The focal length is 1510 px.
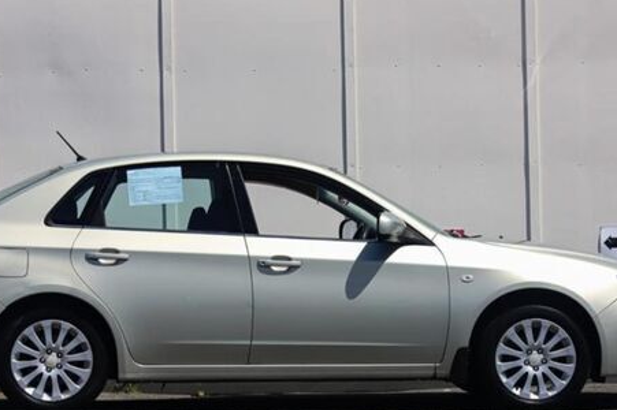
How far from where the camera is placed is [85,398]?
30.2ft

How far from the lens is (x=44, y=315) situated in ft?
30.2

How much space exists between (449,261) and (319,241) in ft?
2.66

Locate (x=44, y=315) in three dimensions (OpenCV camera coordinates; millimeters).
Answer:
(-1613, 673, 9204)

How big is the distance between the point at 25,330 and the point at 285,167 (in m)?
1.92

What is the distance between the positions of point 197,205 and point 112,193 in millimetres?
538

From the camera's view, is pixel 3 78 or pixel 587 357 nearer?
pixel 587 357

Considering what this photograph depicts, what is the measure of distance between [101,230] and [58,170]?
559 millimetres

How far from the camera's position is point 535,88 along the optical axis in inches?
510

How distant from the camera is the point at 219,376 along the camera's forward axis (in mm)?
9389

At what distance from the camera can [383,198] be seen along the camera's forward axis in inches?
376

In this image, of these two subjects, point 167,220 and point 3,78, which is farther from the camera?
point 3,78

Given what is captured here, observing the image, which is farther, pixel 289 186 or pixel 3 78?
pixel 3 78

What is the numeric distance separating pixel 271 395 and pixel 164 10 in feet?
11.6

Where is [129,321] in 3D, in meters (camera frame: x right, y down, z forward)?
(-1.10, 0.72, 9.25)

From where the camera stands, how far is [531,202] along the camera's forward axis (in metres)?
12.9

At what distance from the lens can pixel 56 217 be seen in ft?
30.8

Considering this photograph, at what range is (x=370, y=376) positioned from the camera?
9431 millimetres

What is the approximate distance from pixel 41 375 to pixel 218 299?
117 centimetres

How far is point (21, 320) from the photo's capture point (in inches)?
362

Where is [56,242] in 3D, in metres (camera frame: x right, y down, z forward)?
(-1.55, 0.23, 9.27)
